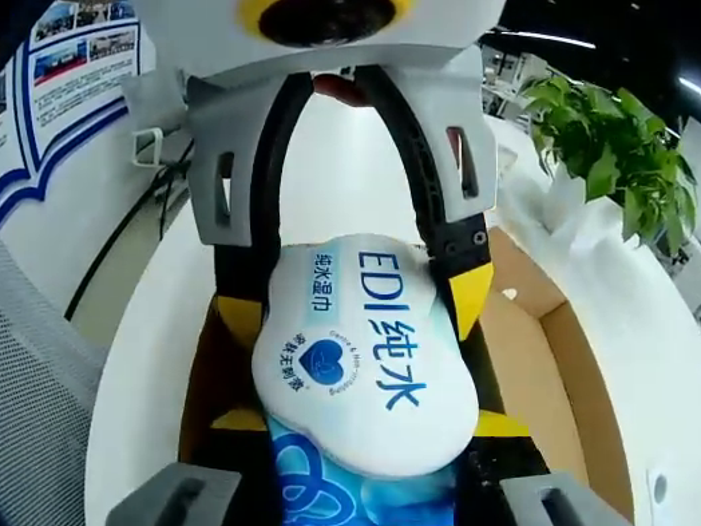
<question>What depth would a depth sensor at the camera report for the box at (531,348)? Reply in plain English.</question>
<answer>The estimated depth of the box at (531,348) from the camera is 19.3 cm.</answer>
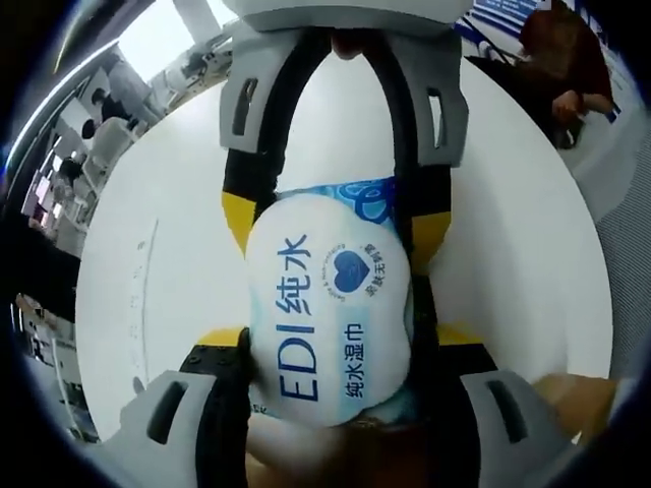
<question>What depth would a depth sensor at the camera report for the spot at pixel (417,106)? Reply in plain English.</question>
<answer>The estimated depth of the spot at pixel (417,106) from the camera is 6.9 cm.</answer>
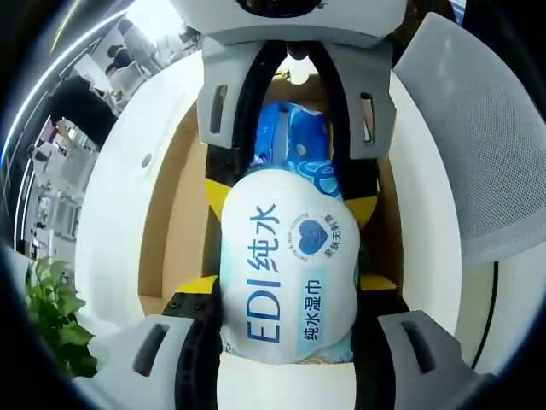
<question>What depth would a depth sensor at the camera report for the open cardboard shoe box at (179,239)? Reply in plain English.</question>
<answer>The estimated depth of the open cardboard shoe box at (179,239) from the camera is 22.8 cm.</answer>
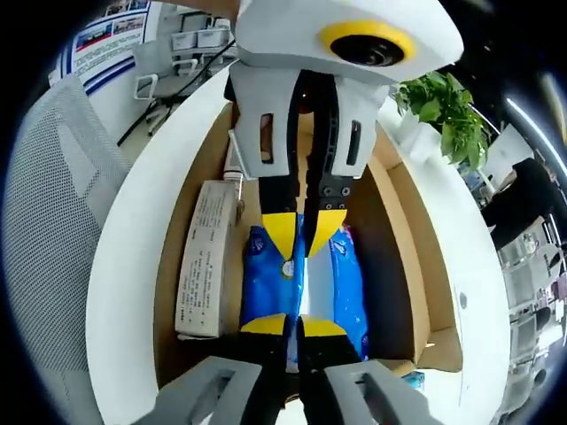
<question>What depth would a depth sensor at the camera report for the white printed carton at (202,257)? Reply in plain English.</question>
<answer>The estimated depth of the white printed carton at (202,257) from the camera is 10.9 cm.</answer>
